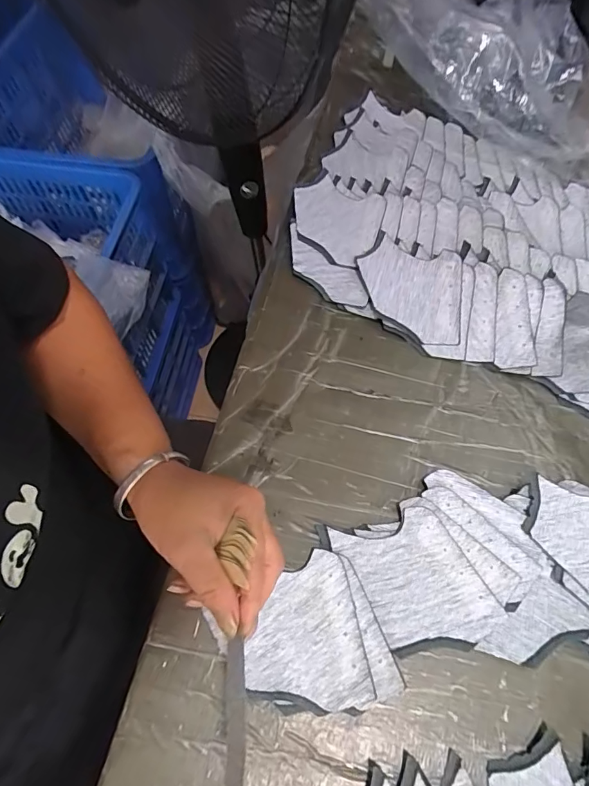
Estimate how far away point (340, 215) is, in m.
0.51
